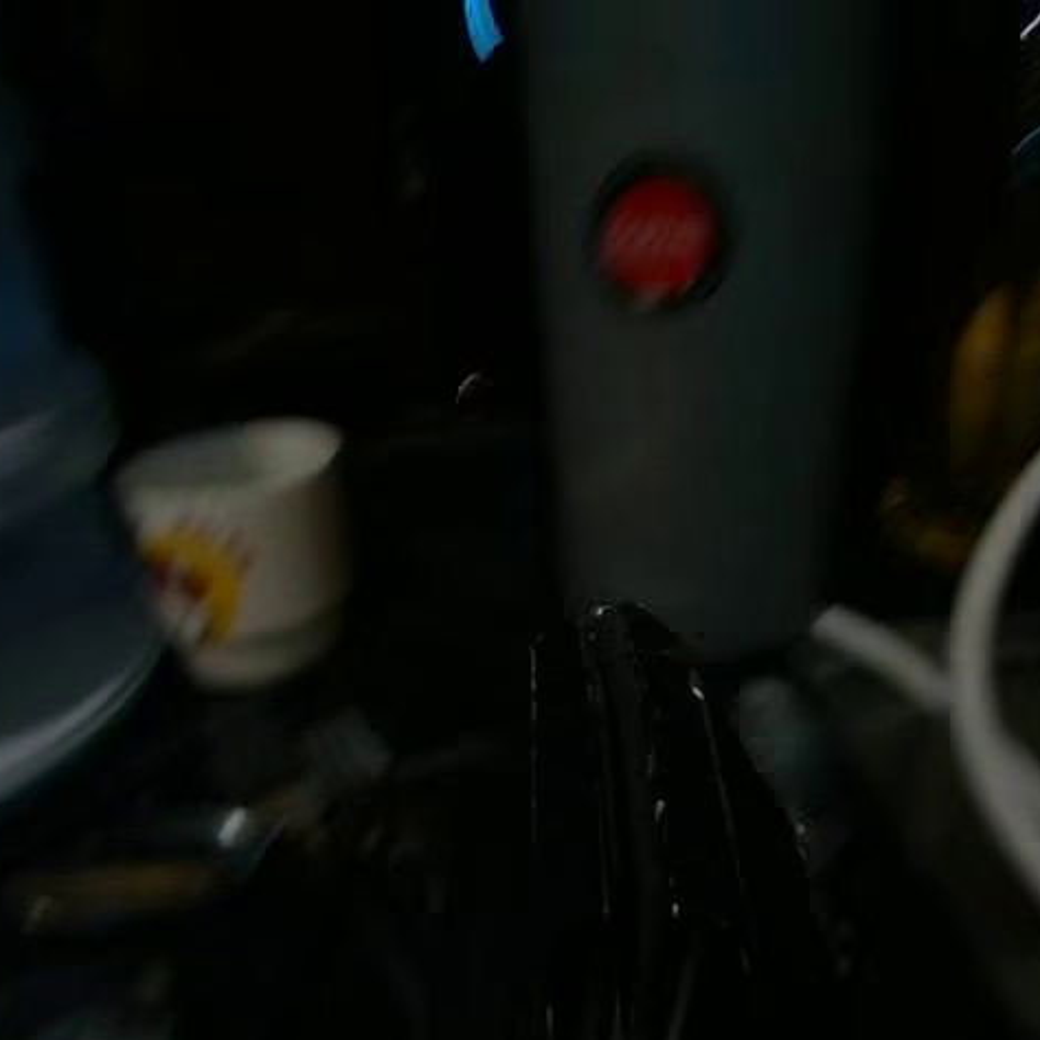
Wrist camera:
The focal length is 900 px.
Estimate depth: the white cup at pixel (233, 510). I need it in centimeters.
30.4cm
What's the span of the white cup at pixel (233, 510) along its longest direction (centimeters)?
10.4cm
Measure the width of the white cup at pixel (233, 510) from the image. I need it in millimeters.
71mm
